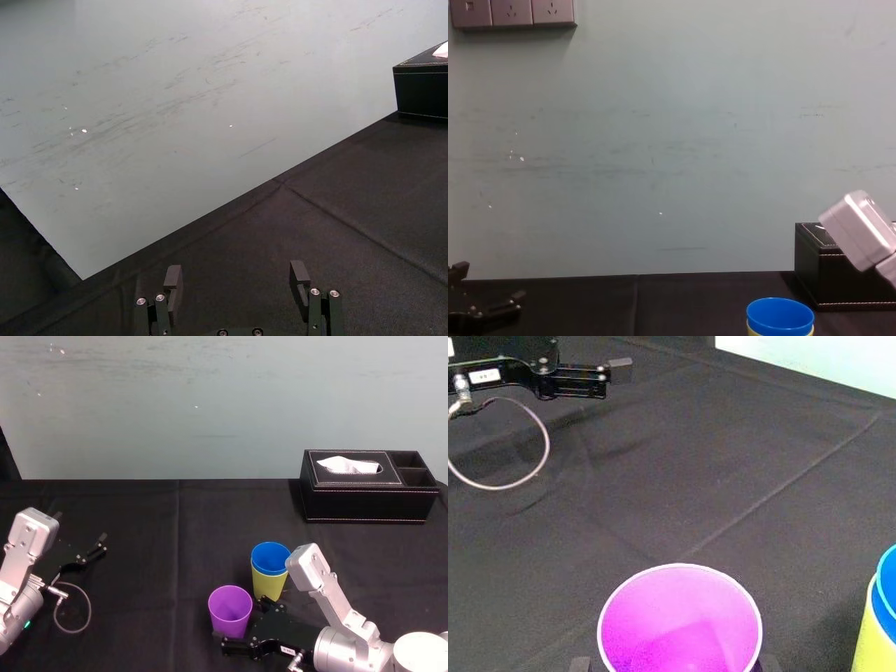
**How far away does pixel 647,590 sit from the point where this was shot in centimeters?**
about 18.0cm

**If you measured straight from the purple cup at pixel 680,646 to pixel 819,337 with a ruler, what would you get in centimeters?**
about 75.4cm

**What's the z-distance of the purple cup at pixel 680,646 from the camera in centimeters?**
about 20.7cm

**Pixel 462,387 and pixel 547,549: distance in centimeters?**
about 13.3cm

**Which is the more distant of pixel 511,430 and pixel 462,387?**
pixel 511,430

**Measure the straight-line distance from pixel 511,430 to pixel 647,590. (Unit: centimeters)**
about 36.1cm

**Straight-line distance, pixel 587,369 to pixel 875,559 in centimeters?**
about 25.0cm

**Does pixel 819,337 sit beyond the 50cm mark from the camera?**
yes

